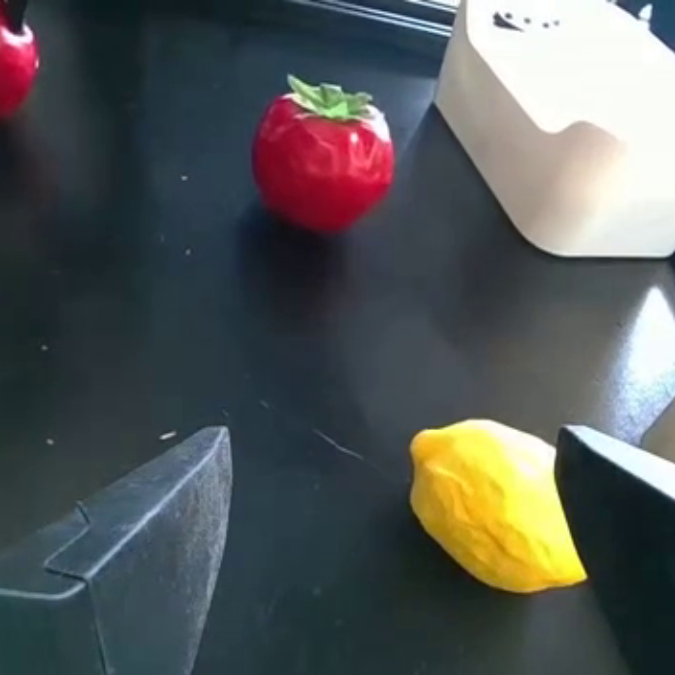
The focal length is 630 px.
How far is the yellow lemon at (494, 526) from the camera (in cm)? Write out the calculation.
Real span: about 5.5 cm
Opposite edges: (467, 421), (511, 590)
Apparent span = sqrt((511 - 467)^2 + (590 - 421)^2) = 175 px
Distance from the camera = focal length * real span / apparent span = 630 * 5.5 / 175 = 19.8 cm
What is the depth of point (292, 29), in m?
0.47
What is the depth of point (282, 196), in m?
0.29
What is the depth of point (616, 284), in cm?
36.5
